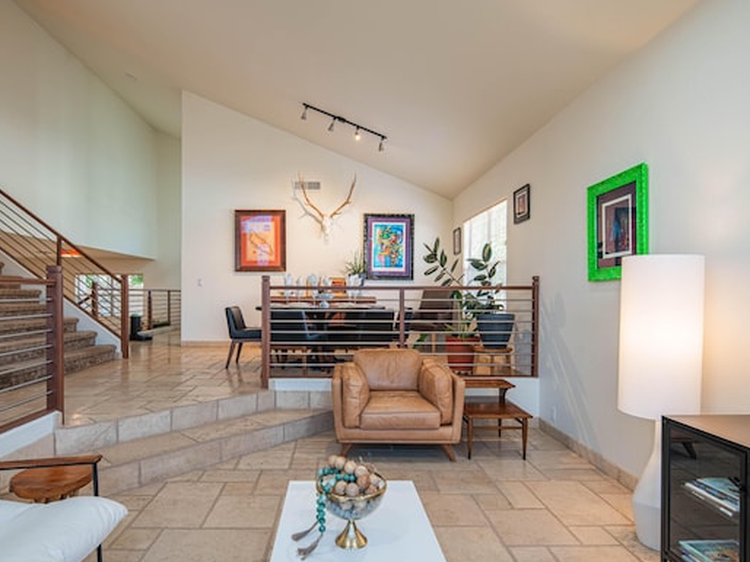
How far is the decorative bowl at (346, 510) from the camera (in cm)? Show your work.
Edges: (357, 466), (357, 549)
Physical span ≈ 30.1 cm
Apparent span = 549 − 466 = 83 px
Focal length ≈ 430 px
Distance = focal length × physical span ÷ apparent span = 430 × 30.1 ÷ 83 = 155.9 cm
